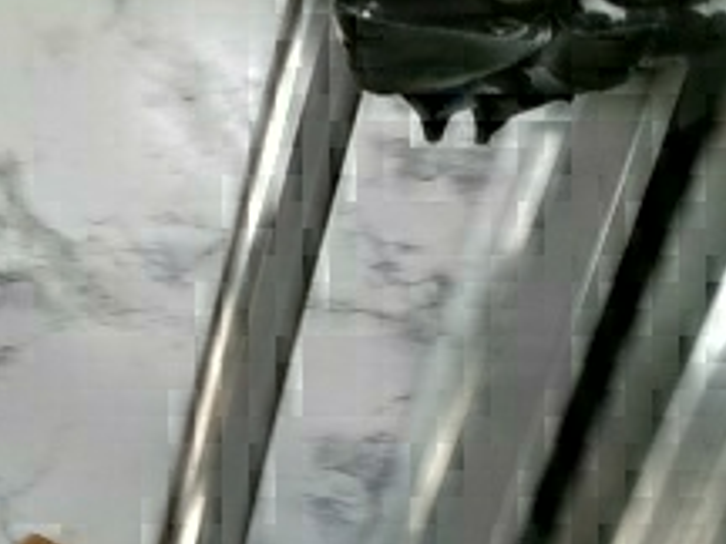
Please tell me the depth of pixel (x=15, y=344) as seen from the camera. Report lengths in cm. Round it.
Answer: 41
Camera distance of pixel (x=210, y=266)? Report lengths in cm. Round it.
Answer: 40
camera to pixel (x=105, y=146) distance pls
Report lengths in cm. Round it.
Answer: 40
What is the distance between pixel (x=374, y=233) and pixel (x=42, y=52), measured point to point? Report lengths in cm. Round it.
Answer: 15
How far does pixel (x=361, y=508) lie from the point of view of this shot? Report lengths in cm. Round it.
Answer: 41
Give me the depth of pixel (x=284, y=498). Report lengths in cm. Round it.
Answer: 41
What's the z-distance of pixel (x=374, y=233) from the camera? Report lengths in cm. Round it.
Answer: 39
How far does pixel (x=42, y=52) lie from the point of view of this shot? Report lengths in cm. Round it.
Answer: 40
